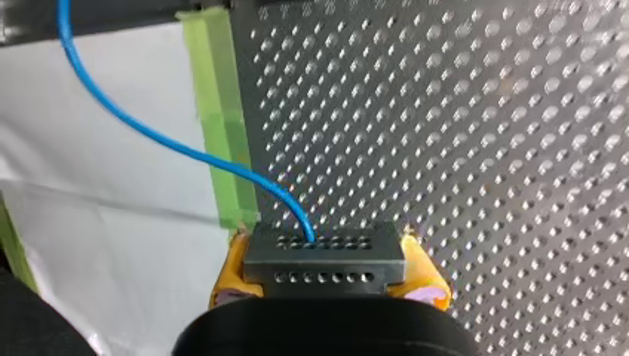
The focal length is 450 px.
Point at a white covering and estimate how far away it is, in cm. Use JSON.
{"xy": [97, 223], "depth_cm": 56.6}
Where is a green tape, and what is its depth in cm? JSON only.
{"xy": [220, 111], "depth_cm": 42.5}
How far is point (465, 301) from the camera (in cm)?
39.2
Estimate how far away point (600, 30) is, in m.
0.286
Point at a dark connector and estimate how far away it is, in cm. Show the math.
Pixel: (324, 251)
Edges: (244, 259), (404, 259)
Apparent size = 404 - 244 = 160 px
Real size: about 3.9 cm
Depth = focal length * real size / apparent size = 450 * 3.9 / 160 = 11.0 cm
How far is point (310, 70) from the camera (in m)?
0.375
